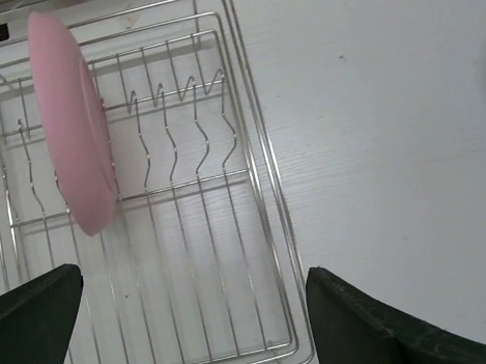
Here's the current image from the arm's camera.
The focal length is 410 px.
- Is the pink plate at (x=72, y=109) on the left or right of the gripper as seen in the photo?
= left
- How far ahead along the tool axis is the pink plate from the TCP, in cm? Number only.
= 16.8
